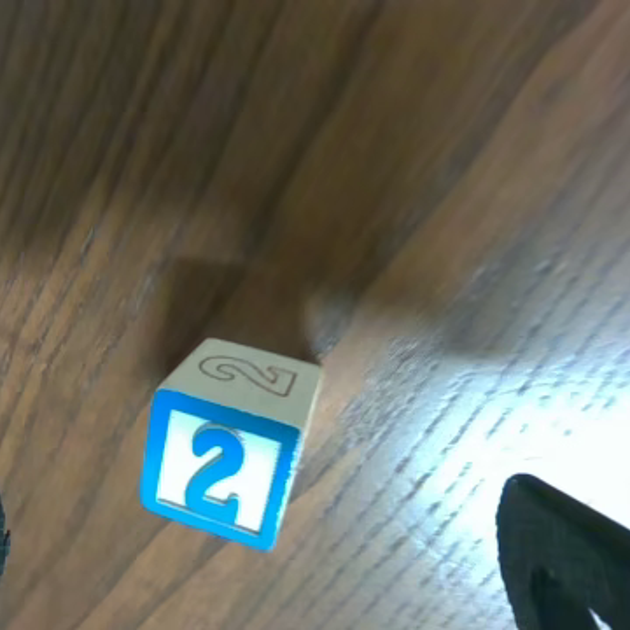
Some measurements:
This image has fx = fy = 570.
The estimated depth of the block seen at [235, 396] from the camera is 108 mm.
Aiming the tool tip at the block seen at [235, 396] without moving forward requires 1 mm left and 12 mm up.
